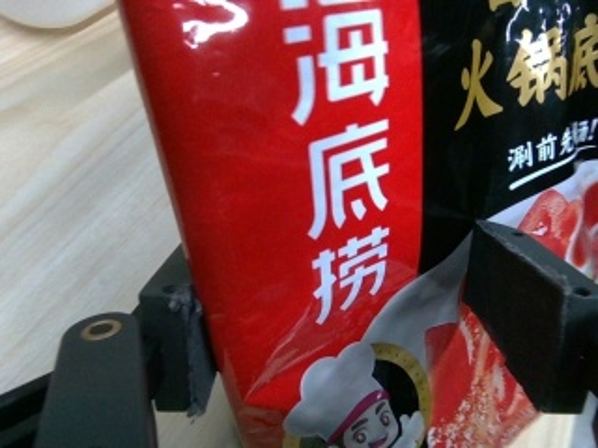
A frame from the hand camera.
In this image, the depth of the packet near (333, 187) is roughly 62 mm.
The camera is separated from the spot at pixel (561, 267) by 71 mm.
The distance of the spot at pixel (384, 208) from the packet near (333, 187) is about 11 mm.
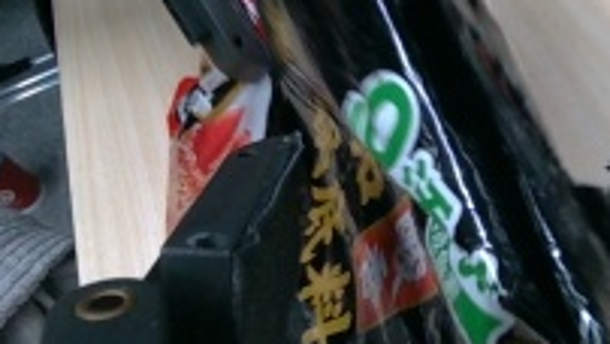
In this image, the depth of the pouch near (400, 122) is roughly 118 mm.
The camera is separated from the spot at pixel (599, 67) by 237 mm.
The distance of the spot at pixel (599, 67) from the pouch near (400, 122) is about 155 mm.
